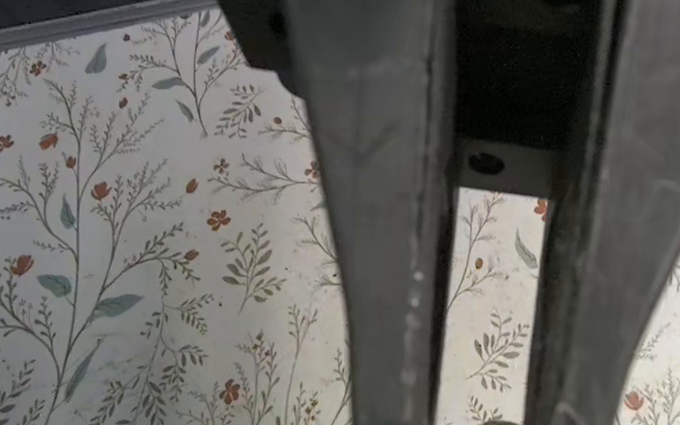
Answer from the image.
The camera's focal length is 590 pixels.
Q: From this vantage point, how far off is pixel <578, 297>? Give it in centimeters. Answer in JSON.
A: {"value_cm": 6.3}
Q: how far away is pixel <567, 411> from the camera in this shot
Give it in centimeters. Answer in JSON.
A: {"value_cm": 6.3}
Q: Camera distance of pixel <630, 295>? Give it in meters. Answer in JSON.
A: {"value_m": 0.062}
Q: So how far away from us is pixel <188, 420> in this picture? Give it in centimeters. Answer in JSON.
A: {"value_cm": 42.6}
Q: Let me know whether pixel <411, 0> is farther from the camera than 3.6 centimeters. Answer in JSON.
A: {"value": true}
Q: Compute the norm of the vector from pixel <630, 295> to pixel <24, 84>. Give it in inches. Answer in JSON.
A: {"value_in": 25.3}
